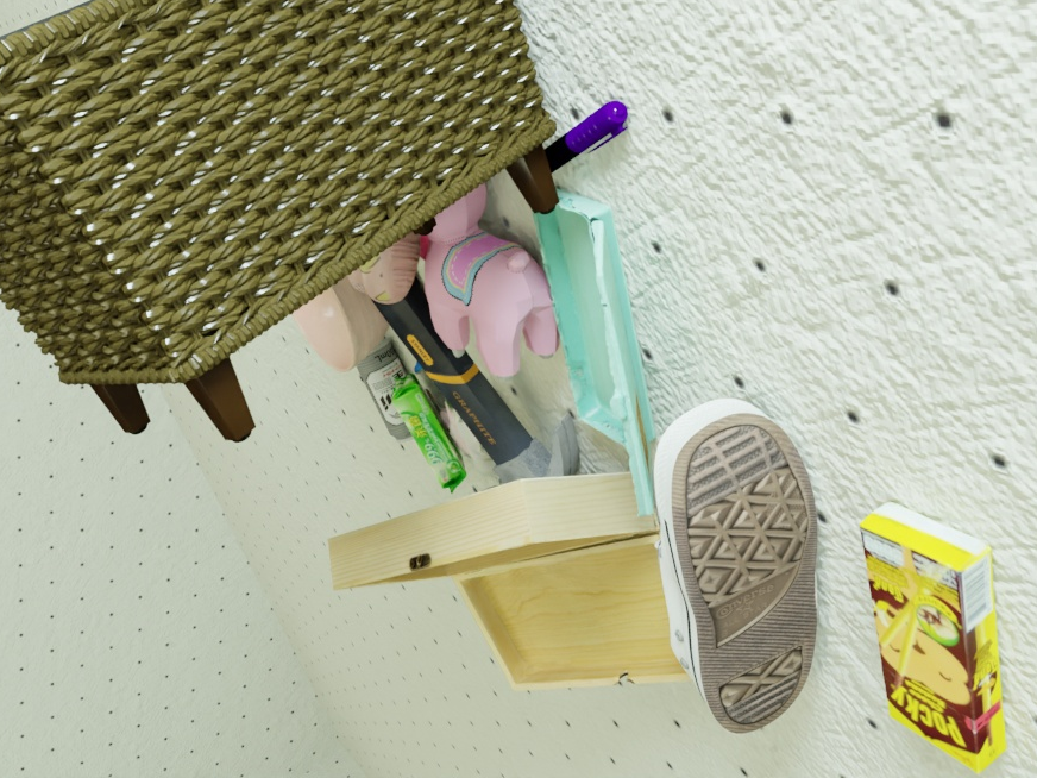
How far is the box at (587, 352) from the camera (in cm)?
70.4
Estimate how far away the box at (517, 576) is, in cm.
86.0
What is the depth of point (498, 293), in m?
0.752
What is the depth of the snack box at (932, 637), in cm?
58.6
